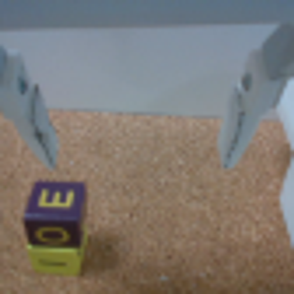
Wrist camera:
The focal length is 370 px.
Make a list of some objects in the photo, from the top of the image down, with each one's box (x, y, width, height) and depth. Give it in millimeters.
- purple letter block: [24, 182, 64, 66], 240 mm
- yellow block: [28, 231, 60, 45], 265 mm

